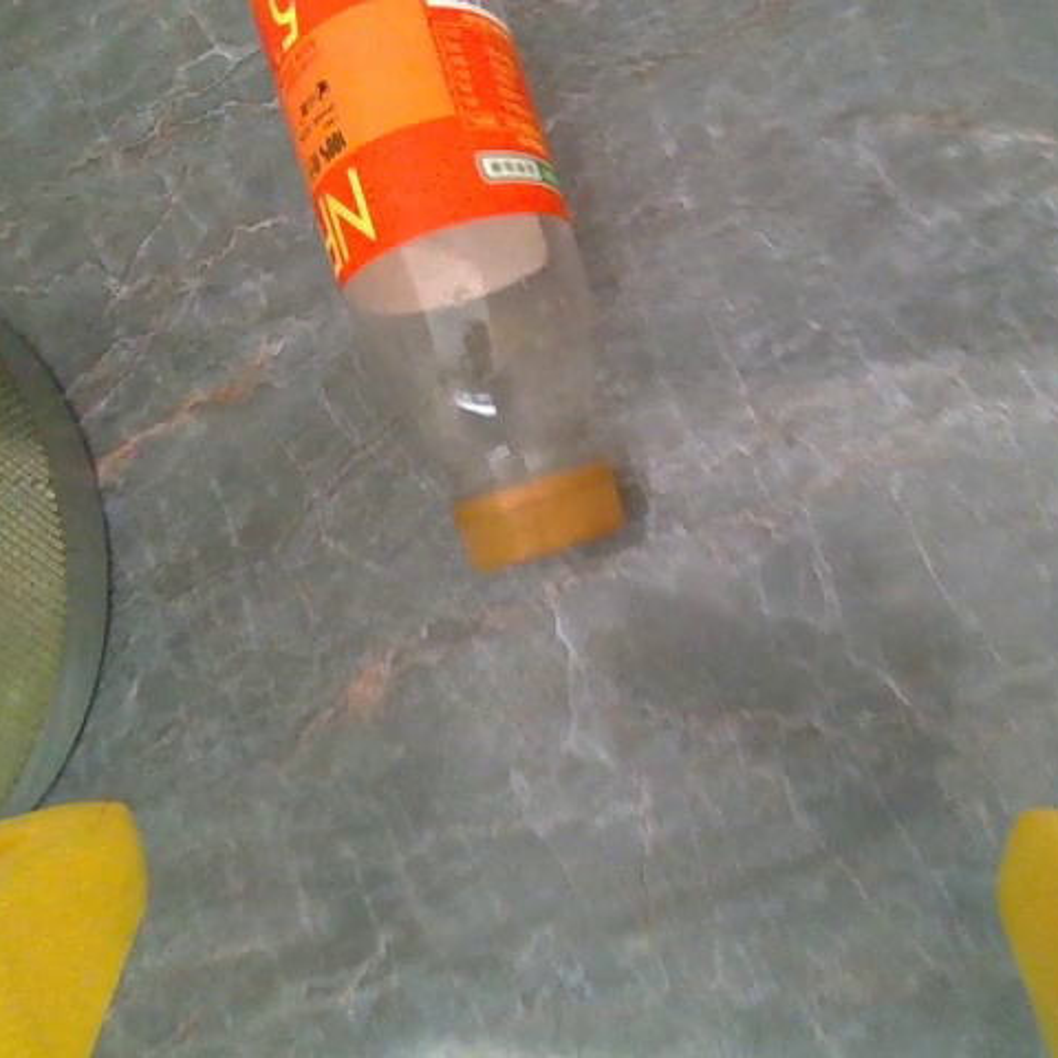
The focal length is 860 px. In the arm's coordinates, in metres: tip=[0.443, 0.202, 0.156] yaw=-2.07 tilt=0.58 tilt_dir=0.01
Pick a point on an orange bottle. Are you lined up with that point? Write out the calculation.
Orange bottle: pixel (439, 199)
Where the gripper would land: (728, 681)
Gap right in the picture ≈ -0.052 m
Gap up in the picture ≈ 0.108 m
Picture right, in the arm's axes = (cos(yaw), sin(yaw)) = (cos(-2.07), sin(-2.07)) = (-0.479, -0.878)
Picture up, in the arm's axes = (-sin(yaw), cos(yaw)) = (0.878, -0.479)
Move = gap right × picture right + gap up × picture up = -0.052 × (-0.479, -0.878) + 0.108 × (0.878, -0.479) = (0.120, -0.006) m
Goal = tip + move = (0.443, 0.202) + (0.120, -0.006) = (0.563, 0.196) m
Length of the move = √(0.120² + (-0.006)²) = 0.120 m
Lined up (within 0.02 m)? 0.120 ≥ 0.02, so no
